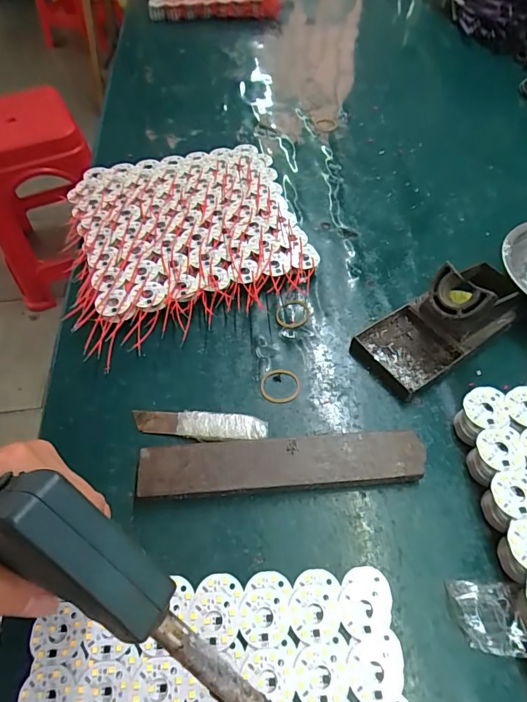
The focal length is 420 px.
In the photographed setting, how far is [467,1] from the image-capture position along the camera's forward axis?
0.716 metres

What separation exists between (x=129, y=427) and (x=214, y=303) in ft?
0.438

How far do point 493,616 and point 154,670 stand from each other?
200mm

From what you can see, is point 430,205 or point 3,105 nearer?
point 430,205

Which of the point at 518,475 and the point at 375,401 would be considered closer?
the point at 518,475

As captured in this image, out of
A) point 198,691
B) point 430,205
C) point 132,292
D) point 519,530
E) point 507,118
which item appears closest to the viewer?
point 198,691

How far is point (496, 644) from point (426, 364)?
196 mm

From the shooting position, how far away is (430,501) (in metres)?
0.300

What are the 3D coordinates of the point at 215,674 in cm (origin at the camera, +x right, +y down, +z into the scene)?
(-2.3, 15.3, 19.8)

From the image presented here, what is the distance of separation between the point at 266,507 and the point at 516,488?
16.9cm

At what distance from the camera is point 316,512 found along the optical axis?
29.5cm

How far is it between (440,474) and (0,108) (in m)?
1.232

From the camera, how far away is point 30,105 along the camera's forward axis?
3.237ft

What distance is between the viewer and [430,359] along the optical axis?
363 mm

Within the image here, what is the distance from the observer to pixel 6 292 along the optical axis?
125.3 centimetres

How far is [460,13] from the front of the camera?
73.9cm

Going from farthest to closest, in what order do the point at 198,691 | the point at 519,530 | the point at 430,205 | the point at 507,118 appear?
the point at 507,118 → the point at 430,205 → the point at 519,530 → the point at 198,691

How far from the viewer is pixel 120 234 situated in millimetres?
425

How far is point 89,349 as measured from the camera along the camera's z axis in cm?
34.5

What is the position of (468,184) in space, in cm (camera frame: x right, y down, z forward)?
(24.4, -19.9, 50.0)

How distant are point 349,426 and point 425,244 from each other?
0.756 feet

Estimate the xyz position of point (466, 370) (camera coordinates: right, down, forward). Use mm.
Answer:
(173, 17, 357)

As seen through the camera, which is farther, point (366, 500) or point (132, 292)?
point (132, 292)
